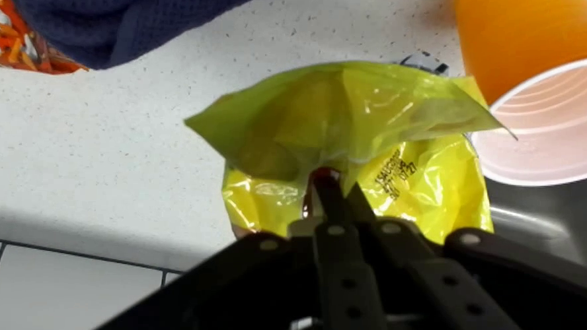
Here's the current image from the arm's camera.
From the lens, the yellow bag seen at (363, 110) is about 15.3 centimetres away.
The real-world distance between pixel (100, 209) and the cup seen at (535, 24) is approximately 44.9 centimetres.
From the look of it, the cup seen at (535, 24) is 26.3 centimetres from the camera.
Pixel (100, 209) appears at a camera distance of 52.8 centimetres.
The distance from the camera to pixel (45, 197) is 50.6 centimetres.
Of pixel (214, 6) and pixel (348, 316), the camera is farther from pixel (214, 6).
The z-distance from the camera to pixel (450, 93) is 15.9 centimetres.
